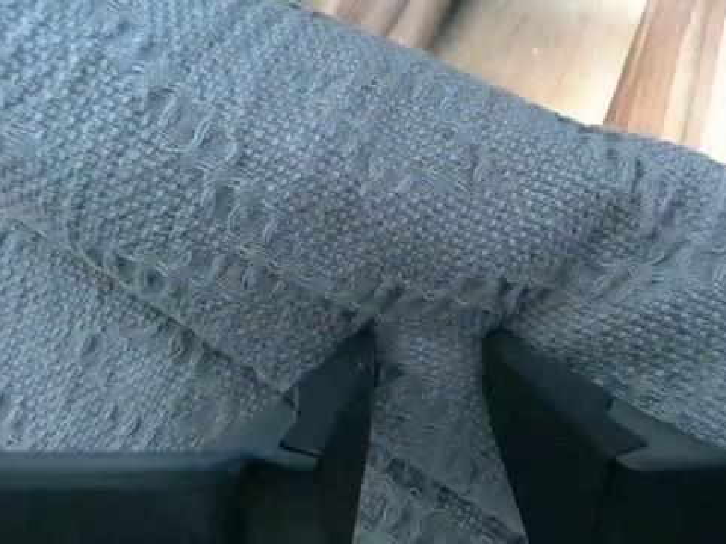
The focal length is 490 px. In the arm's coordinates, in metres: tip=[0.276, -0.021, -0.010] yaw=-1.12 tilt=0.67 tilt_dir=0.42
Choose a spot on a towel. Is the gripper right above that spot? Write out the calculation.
Towel: at (431, 363)
Going straight down, the gripper lands at: (435, 361)
Error right in the picture ≈ -0.001 m
Error up in the picture ≈ 0.000 m
Picture right, in the arm's axes = (cos(yaw), sin(yaw)) = (cos(-1.12), sin(-1.12)) = (0.436, -0.900)
Picture up, in the arm's axes = (-sin(yaw), cos(yaw)) = (0.900, 0.436)
Move = error right × picture right + error up × picture up = -0.001 × (0.436, -0.900) + 0.000 × (0.900, 0.436) = (0.000, 0.001) m
New position = tip + move = (0.276, -0.021) + (0.000, 0.001) = (0.276, -0.020) m
Distance to move = √(0.000² + 0.001²) = 0.001 m
Lined up (within 0.02 m)? 0.001 < 0.02, so yes
